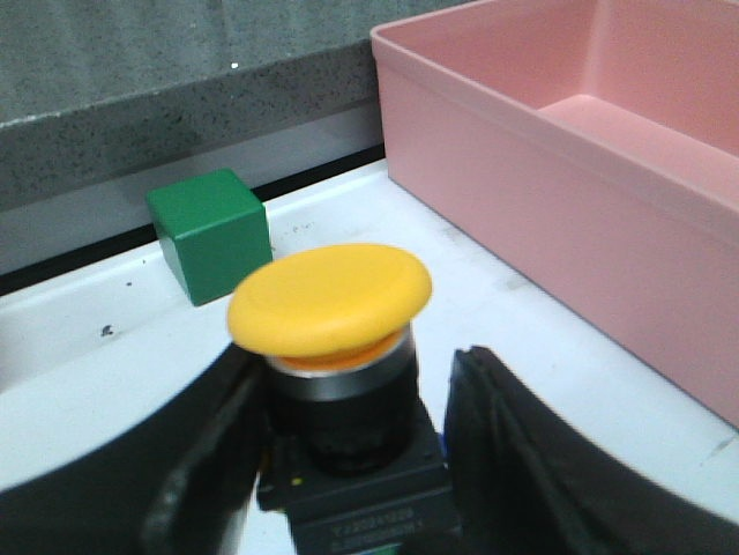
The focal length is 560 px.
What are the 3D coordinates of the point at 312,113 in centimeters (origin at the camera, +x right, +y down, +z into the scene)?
(-3.7, -8.7, 35.8)

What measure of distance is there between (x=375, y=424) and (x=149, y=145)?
0.258 metres

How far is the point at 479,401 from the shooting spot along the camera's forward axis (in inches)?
3.91

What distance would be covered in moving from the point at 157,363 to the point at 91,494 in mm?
222

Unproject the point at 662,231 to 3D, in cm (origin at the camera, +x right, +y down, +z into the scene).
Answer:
(11.5, -0.8, 22.6)

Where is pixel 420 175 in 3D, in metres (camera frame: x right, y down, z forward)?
(0.032, -0.048, 0.354)

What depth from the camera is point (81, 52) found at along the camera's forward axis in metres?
0.337

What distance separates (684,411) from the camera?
0.818ft

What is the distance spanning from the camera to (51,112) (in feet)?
0.909

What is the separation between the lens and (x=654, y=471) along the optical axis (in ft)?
0.751

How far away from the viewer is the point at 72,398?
0.853 feet

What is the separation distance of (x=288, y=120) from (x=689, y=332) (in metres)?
0.245

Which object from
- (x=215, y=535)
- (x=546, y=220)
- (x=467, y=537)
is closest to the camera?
(x=215, y=535)

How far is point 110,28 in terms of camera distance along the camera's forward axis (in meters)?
0.370

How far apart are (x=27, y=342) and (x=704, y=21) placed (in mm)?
472

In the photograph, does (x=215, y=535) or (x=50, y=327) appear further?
(x=50, y=327)

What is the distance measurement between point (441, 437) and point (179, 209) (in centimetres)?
21.3

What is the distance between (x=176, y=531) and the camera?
6.8 centimetres

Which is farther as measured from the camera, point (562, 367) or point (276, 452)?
point (562, 367)

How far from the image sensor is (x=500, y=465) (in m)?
0.089

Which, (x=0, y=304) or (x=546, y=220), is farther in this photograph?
(x=0, y=304)

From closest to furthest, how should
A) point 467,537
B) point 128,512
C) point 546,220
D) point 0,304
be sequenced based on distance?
point 128,512 → point 467,537 → point 546,220 → point 0,304

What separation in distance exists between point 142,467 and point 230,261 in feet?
0.765
